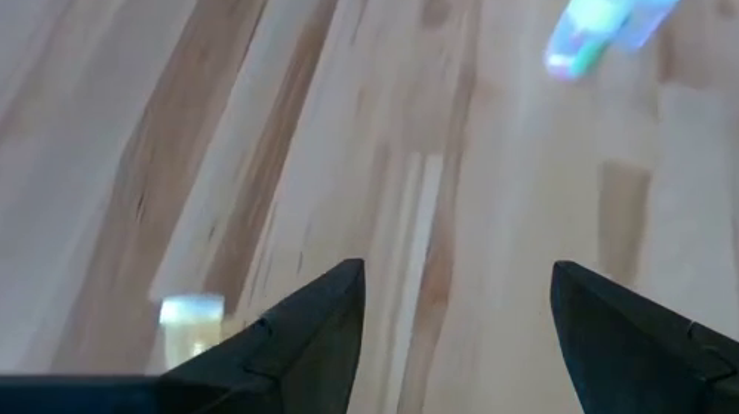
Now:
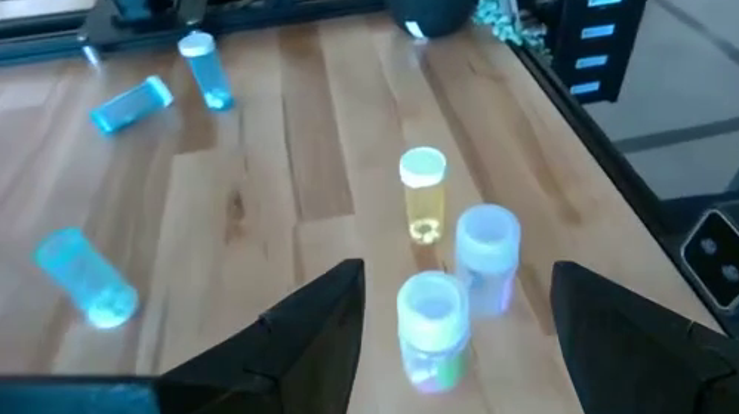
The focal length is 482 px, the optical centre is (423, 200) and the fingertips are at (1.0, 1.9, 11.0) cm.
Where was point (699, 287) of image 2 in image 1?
out of view
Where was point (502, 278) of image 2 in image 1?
[653, 16]
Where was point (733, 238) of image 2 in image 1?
out of view
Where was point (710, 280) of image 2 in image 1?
out of view
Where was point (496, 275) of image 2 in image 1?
[650, 9]
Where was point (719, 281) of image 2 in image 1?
out of view
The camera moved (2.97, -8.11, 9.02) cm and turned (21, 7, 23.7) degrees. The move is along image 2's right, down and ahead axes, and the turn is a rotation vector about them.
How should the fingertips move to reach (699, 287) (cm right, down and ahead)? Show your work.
Same point in image 1: out of view, so can't triangulate
Estimated depth ≈ 26.8 cm
Right of the camera ≈ 15.5 cm
Down from the camera ≈ 4.9 cm
From the fingertips = (right, down, depth) - fingertips = (15.5, 4.9, 26.8) - (1.0, 1.9, 11.0) = (14.5, 3.0, 15.8) cm
Is that point where the fingertips would close? no
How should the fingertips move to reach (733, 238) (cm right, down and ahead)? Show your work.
Same point in image 1: out of view, so can't triangulate
Estimated depth ≈ 24.0 cm
Right of the camera ≈ 15.6 cm
Down from the camera ≈ 1.9 cm
From the fingertips = (right, down, depth) - fingertips = (15.6, 1.9, 24.0) - (1.0, 1.9, 11.0) = (14.6, 0.0, 13.0) cm
Is that point where the fingertips would close? no
